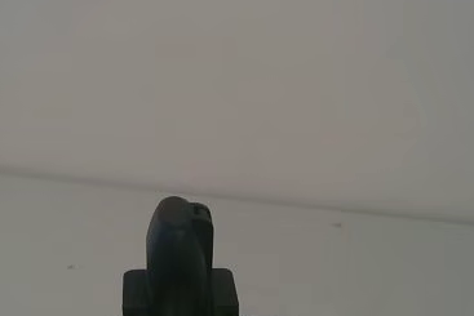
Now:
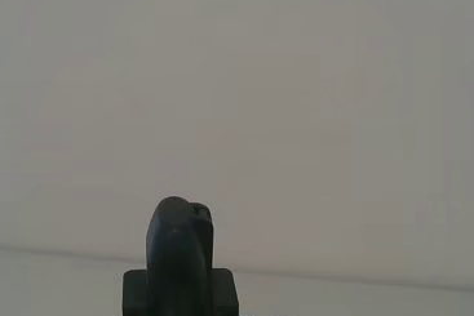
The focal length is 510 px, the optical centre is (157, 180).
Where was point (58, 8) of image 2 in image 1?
out of view
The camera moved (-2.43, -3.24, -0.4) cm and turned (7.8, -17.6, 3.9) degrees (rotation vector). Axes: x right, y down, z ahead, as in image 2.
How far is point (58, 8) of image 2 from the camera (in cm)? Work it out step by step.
Same point in image 1: out of view, so can't triangulate
Depth by eye ≈ 65.7 cm
